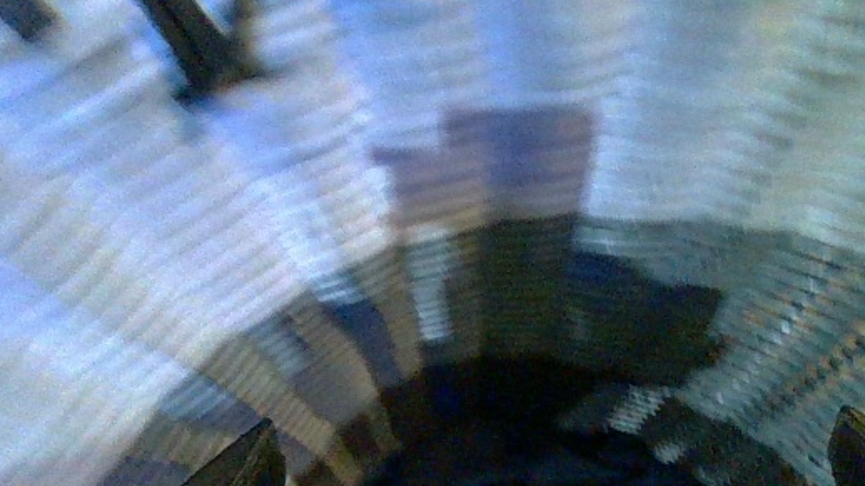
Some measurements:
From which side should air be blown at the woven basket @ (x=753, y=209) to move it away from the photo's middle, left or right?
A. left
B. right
A
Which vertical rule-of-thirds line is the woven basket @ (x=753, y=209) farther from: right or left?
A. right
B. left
B
